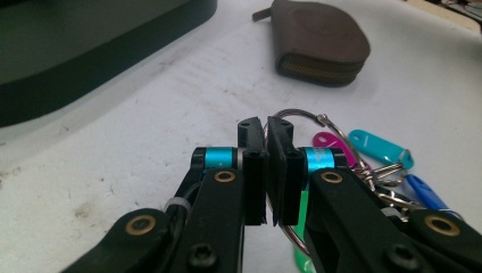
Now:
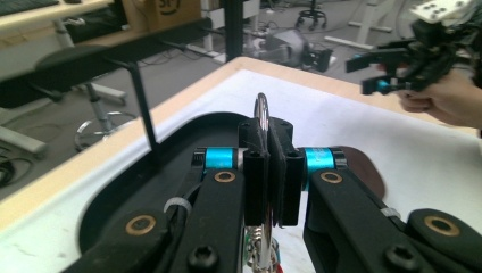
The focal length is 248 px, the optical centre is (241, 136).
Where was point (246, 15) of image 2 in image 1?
out of view
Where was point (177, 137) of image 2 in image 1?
out of view
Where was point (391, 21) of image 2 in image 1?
out of view
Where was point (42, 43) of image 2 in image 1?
out of view
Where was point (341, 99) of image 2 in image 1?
out of view
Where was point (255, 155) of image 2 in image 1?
on the gripper
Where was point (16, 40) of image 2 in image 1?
out of view
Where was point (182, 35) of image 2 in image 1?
out of view
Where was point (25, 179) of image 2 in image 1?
out of view
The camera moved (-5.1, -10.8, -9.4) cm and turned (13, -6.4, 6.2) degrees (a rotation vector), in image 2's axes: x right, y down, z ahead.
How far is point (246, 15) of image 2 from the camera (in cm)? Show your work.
In image 1: out of view, so can't triangulate
Depth ≈ 240.3 cm
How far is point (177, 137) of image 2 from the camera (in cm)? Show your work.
In image 1: out of view, so can't triangulate
Depth ≈ 40.6 cm
